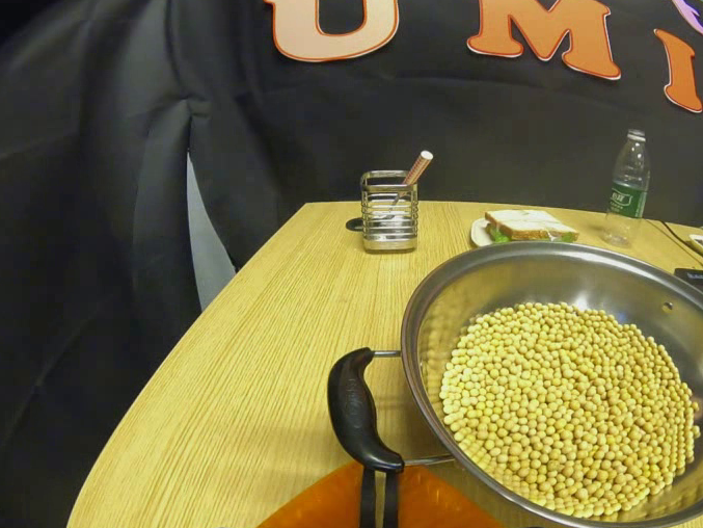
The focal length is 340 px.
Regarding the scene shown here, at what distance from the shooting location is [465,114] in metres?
0.58

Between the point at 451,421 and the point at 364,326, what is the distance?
0.458ft

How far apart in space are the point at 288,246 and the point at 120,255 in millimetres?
381

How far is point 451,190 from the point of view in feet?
2.21

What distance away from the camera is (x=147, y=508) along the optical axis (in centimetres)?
12.2

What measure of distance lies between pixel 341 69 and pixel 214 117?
1.077 feet

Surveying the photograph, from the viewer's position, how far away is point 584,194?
0.58 meters

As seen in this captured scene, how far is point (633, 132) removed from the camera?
339 millimetres

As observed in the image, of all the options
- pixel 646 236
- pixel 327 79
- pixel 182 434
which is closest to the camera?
pixel 182 434

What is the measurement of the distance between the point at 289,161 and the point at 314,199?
12.0 centimetres

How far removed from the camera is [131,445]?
0.558ft

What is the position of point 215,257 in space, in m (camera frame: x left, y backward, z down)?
(0.371, -0.854, -0.029)

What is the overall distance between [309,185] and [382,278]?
46.8cm

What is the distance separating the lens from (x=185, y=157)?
0.69 meters

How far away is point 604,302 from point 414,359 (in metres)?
0.23

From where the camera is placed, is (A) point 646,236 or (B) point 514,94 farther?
(B) point 514,94

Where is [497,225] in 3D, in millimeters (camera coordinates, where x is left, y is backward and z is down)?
(-197, -419, -65)

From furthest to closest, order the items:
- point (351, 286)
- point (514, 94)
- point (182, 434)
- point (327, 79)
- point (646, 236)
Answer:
point (327, 79), point (514, 94), point (646, 236), point (351, 286), point (182, 434)

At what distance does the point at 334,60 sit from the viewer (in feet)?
1.92

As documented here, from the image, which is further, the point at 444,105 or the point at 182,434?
the point at 444,105

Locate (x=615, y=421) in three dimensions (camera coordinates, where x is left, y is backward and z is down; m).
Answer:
(-0.173, -0.142, 0.112)

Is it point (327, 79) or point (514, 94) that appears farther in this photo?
point (327, 79)

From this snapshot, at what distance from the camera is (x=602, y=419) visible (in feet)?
0.48
